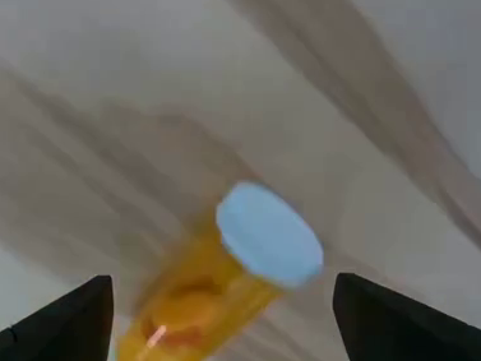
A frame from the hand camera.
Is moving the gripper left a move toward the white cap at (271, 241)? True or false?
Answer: false
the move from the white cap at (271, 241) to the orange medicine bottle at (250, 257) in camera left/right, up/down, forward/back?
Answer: 0.5 centimetres to the left, then 0.4 centimetres down, then 0.0 centimetres forward
